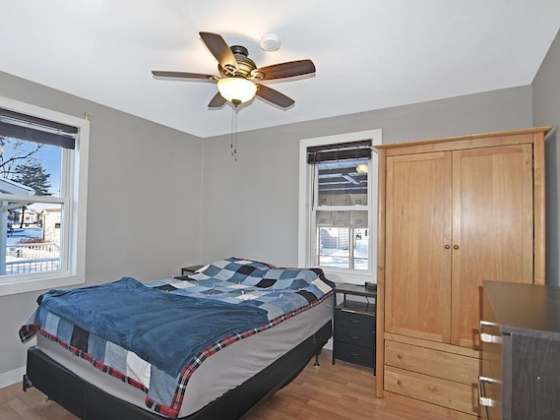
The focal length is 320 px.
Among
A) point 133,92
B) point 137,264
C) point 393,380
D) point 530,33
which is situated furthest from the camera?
point 137,264

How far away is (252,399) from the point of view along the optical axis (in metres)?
2.03

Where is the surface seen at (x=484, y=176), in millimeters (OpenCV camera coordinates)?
(1441, -235, 2274)

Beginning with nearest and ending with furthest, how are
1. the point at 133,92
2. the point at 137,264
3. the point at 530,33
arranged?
the point at 530,33 → the point at 133,92 → the point at 137,264

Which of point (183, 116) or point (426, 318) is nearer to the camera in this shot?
point (426, 318)

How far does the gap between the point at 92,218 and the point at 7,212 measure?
0.67 metres

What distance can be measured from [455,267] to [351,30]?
1777 millimetres

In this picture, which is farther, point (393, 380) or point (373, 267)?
point (373, 267)

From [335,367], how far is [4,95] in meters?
3.75

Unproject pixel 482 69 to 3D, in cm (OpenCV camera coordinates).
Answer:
(156, -108, 249)

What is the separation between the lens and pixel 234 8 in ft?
6.04

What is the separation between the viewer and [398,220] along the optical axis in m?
2.58

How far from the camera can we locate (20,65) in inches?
102

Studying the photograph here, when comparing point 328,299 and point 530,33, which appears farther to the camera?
point 328,299

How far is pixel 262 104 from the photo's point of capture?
3.39 m

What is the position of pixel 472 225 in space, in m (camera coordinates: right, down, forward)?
(1.38, 0.11, 2.31)

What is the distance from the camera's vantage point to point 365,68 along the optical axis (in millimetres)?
2536

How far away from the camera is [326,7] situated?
182 cm

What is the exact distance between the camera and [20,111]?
110 inches

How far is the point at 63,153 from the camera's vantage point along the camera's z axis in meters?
3.22

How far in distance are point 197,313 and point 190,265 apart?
2448mm

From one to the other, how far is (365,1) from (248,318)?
200 cm

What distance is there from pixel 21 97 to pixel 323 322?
11.0ft
